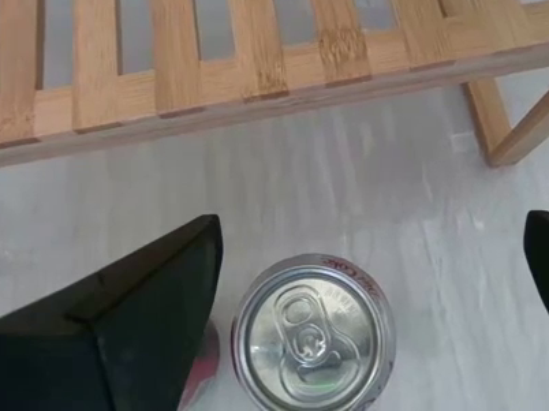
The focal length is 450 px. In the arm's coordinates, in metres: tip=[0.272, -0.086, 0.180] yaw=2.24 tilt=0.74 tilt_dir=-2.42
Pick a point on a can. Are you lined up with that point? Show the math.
Can: pixel (314, 328)
Where the gripper would land if lowered straight down: (366, 274)
Error right in the picture ≈ -0.019 m
Error up in the picture ≈ -0.019 m
Picture right, in the arm's axes = (cos(yaw), sin(yaw)) = (cos(2.24), sin(2.24)) = (-0.620, 0.784)
Picture up, in the arm's axes = (-sin(yaw), cos(yaw)) = (-0.784, -0.620)
Move = error right × picture right + error up × picture up = -0.019 × (-0.620, 0.784) + (-0.019) × (-0.784, -0.620) = (0.027, -0.003) m
Goal = tip + move = (0.272, -0.086) + (0.027, -0.003) = (0.299, -0.089) m
Distance to move = √(0.027² + (-0.003)²) = 0.027 m
Lined up (within 0.02 m)? 0.027 ≥ 0.02, so no
